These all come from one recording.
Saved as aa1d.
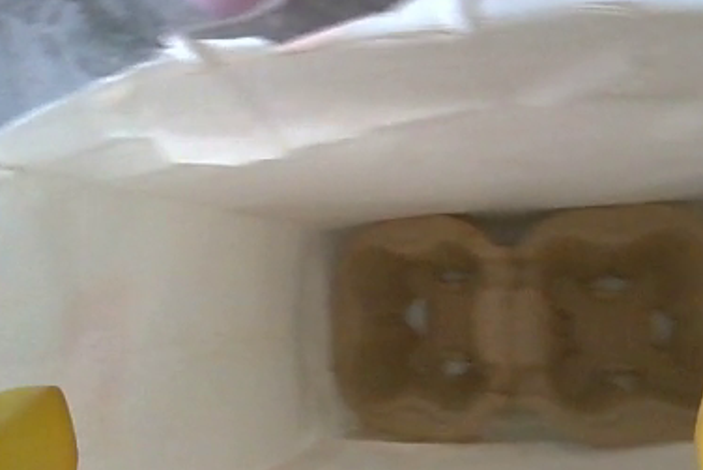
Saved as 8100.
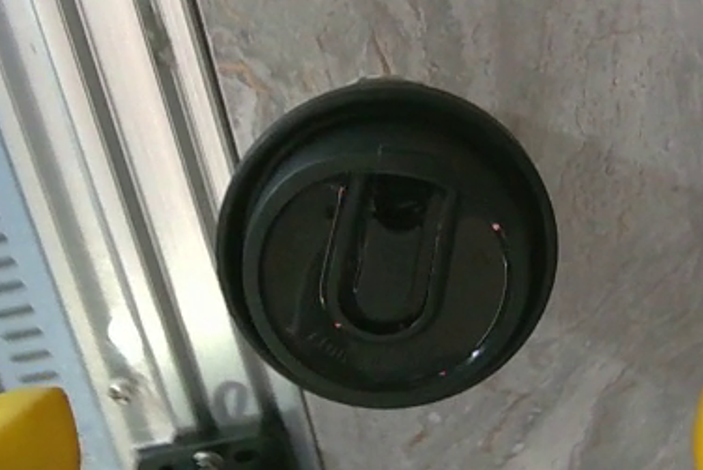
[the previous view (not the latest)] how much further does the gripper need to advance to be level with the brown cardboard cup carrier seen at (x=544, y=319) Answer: 20.8 centimeters
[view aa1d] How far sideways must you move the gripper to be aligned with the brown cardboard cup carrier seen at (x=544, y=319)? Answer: right: 7.9 centimeters
